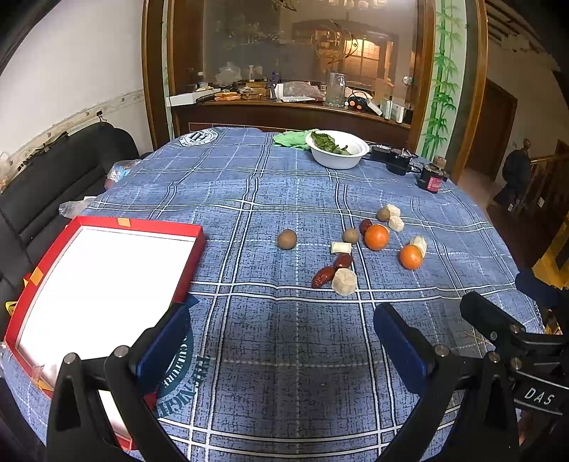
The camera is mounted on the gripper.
Looking through the camera, the spot at (x=372, y=209) is about 351 mm away.
Of the spot at (x=375, y=368) and the spot at (x=134, y=309), the one in front from the camera's view is the spot at (x=375, y=368).
Straight-line distance, the spot at (x=372, y=209) to the spot at (x=425, y=276): 153 mm.
The real-world distance between the spot at (x=375, y=368) and the spot at (x=134, y=309) is approximately 248 mm.
Of the two, the spot at (x=462, y=201) and the spot at (x=118, y=253), the farther is the spot at (x=462, y=201).
In camera coordinates, the spot at (x=425, y=276) has a depth of 242 mm.
